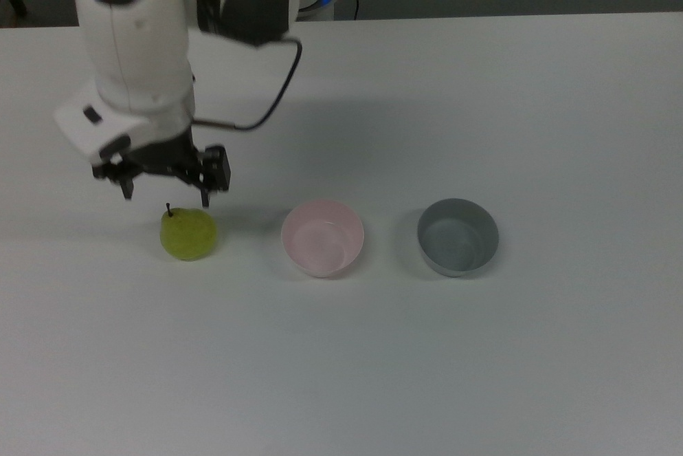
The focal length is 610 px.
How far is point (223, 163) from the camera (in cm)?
70.7
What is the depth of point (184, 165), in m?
0.686
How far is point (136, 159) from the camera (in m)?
0.640
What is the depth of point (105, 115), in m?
0.565
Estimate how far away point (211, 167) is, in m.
0.686
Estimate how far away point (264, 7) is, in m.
0.540
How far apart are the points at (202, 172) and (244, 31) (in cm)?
21.5
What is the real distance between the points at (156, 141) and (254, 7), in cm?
16.1
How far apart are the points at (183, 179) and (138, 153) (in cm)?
7.9
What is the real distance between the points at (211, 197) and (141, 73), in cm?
25.4
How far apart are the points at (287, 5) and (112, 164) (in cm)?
29.9
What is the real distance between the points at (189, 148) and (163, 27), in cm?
18.8
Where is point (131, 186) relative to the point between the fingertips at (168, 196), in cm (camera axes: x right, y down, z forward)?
-4.1, -1.1, -1.2
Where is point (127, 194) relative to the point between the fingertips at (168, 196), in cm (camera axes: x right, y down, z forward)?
-4.3, -0.1, -2.1
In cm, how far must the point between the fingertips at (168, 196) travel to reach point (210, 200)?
5.6
